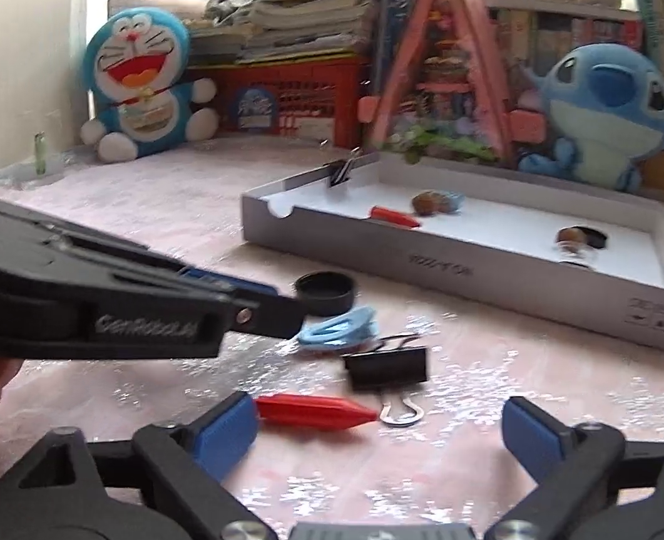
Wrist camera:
Question: Determine whether the surface at <658, 46> is positioned farther from the camera than the surface at <388, 57>. Return JSON.
Answer: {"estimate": false}

Question: How far off is the surface at <551, 142> from whoever took this picture? Use metres. Return JSON.
Answer: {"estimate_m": 0.454}

Question: depth of the surface at <174, 7>
Use metres. Return JSON.
Answer: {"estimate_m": 0.736}

Question: How far away from the viewer does the surface at <515, 480> sit? Use metres. Return JSON.
Answer: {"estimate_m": 0.139}

